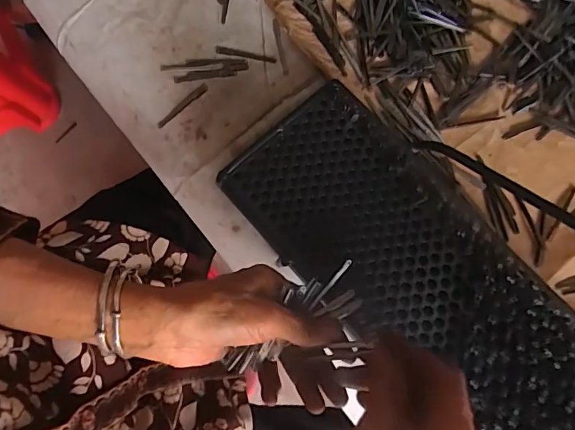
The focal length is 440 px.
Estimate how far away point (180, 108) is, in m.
0.473
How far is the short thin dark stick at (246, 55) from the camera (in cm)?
49.0
